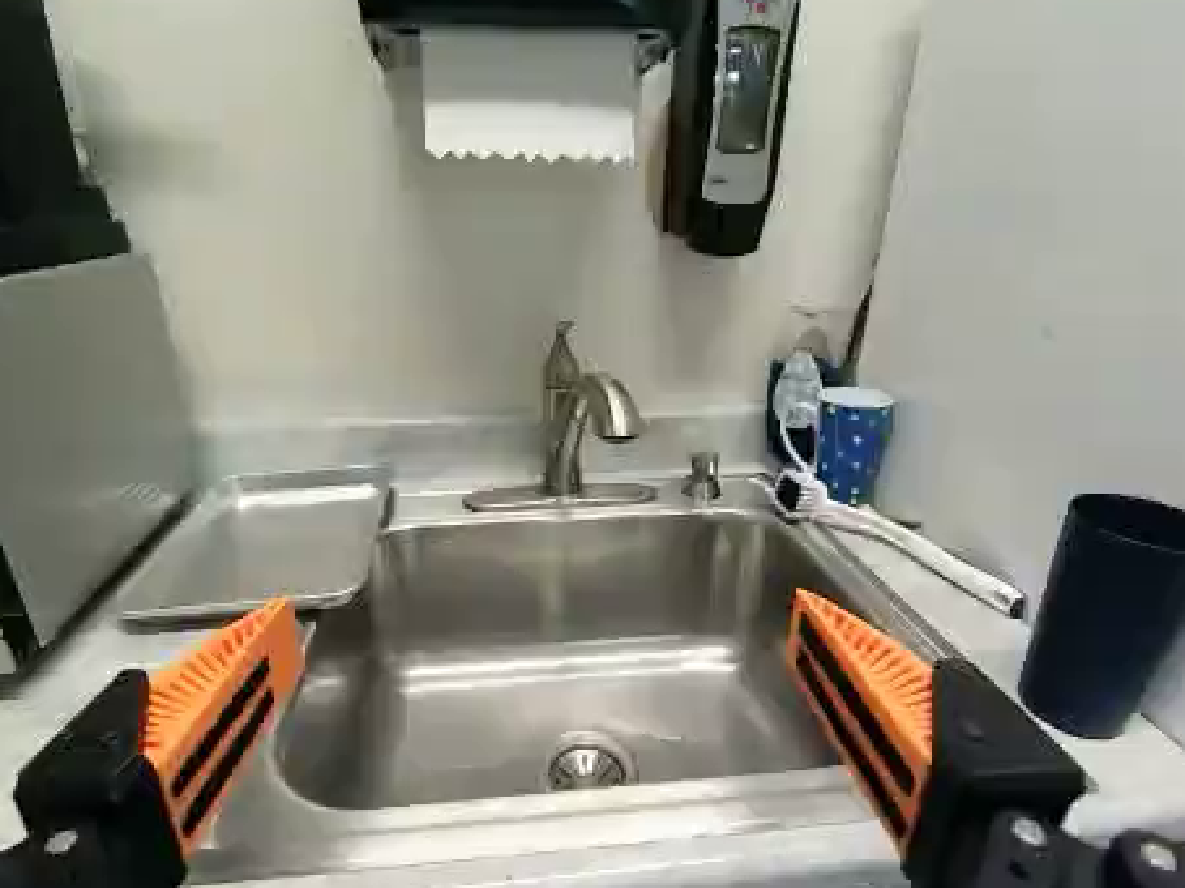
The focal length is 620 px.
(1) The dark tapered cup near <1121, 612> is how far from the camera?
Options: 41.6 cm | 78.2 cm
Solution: 41.6 cm
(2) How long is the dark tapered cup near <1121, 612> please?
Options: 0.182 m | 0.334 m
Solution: 0.182 m
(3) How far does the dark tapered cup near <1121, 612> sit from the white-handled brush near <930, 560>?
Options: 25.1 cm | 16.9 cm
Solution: 25.1 cm
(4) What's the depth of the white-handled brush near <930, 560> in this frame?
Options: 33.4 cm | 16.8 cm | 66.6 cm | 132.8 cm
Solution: 66.6 cm
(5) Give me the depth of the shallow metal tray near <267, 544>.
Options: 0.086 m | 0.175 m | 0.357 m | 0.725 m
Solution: 0.725 m
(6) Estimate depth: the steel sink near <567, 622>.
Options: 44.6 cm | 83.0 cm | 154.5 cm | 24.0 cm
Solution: 83.0 cm
